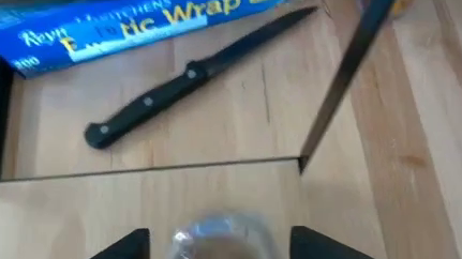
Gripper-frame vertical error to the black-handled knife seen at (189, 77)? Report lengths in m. Up 0.039 metres
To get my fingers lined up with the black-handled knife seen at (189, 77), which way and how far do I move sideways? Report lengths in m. Left 0.012 metres
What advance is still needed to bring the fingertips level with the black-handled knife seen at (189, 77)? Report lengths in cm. 18.7 centimetres
